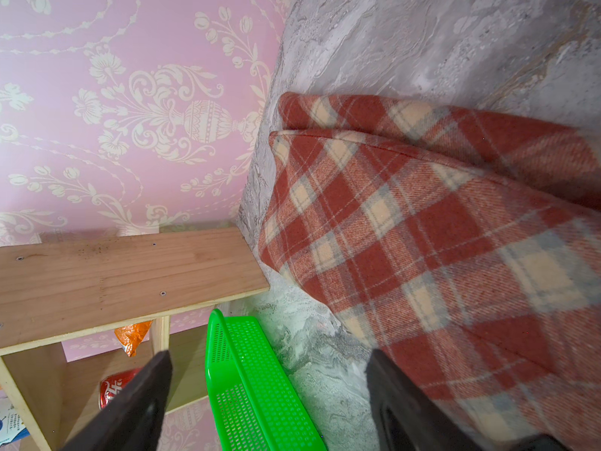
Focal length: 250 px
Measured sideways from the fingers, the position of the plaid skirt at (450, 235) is 15 cm to the right.
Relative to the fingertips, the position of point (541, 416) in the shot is lower.
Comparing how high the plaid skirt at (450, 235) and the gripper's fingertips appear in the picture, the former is higher.
